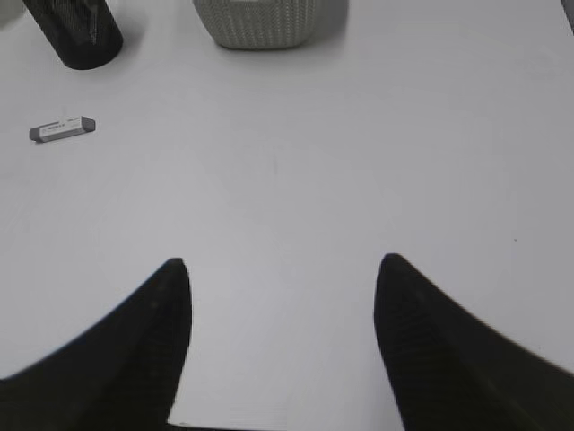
the spot at pixel (181,50) distance from viewpoint (cm): 51.9
estimated 3D distance, the spot at pixel (248,296) to the eraser at (63,129) (cm): 26.8
more distant: the spot at pixel (248,296) or the spot at pixel (223,112): spot at pixel (223,112)
nearest pick (the spot at pixel (134,268), the eraser at (63,129)): spot at pixel (134,268)
distance camera to the spot at pixel (498,98) (cm): 44.8
the spot at pixel (507,280)/the spot at pixel (482,142) closer to camera: spot at pixel (507,280)
